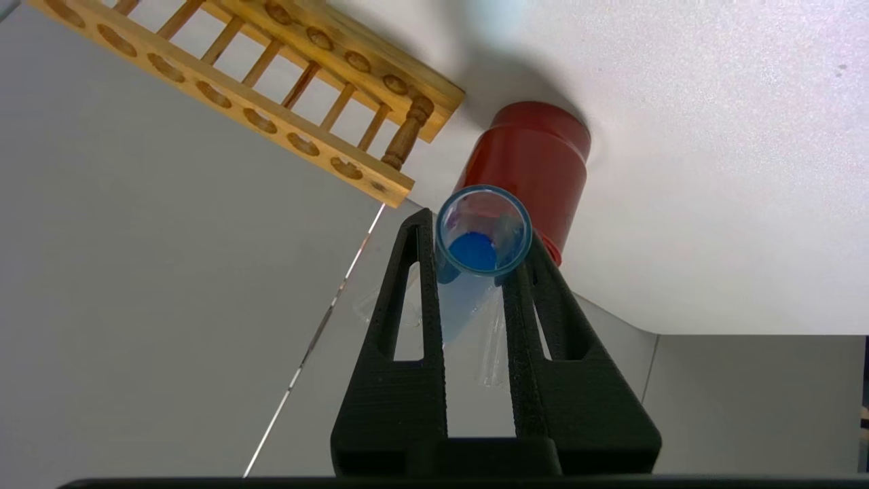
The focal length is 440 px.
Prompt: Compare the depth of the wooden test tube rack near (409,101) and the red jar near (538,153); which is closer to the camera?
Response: the red jar

